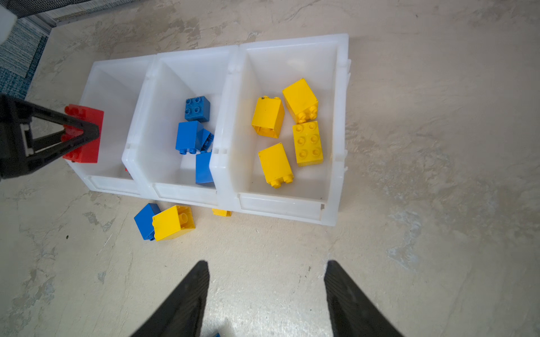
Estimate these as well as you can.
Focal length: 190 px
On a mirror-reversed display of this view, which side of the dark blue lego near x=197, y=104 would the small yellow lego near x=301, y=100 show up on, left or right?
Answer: Left.
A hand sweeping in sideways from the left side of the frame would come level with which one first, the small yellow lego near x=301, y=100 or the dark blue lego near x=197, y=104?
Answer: The dark blue lego.
